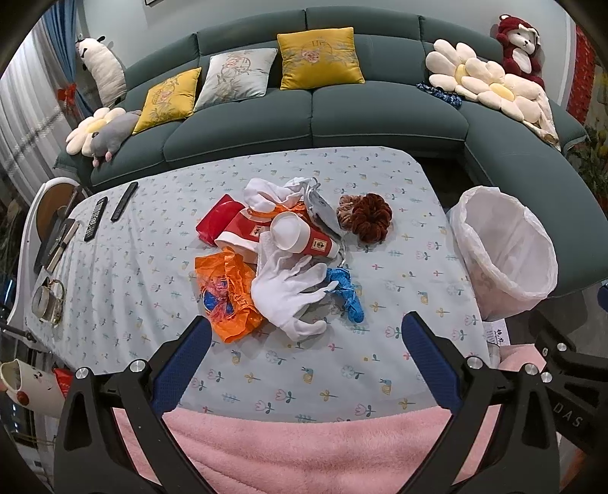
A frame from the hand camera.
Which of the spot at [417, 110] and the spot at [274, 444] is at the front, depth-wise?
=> The spot at [274, 444].
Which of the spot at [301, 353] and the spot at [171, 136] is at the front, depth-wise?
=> The spot at [301, 353].
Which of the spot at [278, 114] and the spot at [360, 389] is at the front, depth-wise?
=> The spot at [360, 389].
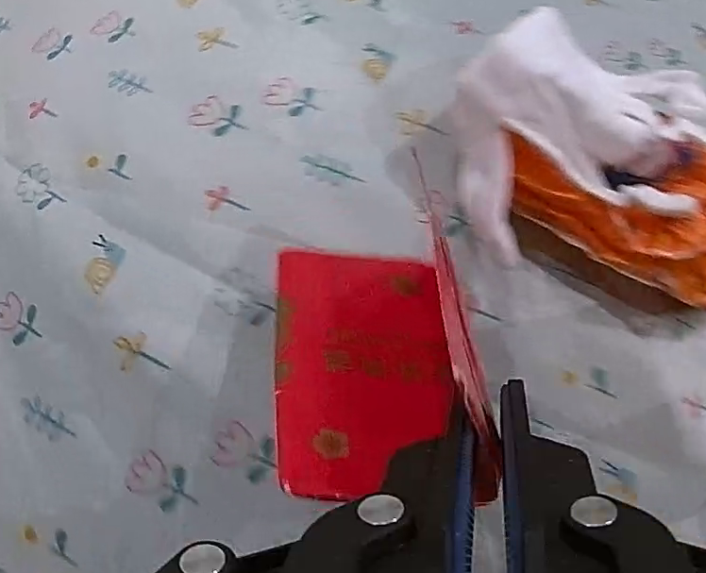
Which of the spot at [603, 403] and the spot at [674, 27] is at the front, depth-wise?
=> The spot at [603, 403].
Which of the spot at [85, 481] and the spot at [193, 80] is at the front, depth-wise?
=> The spot at [85, 481].
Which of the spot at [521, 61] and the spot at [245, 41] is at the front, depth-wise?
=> The spot at [521, 61].
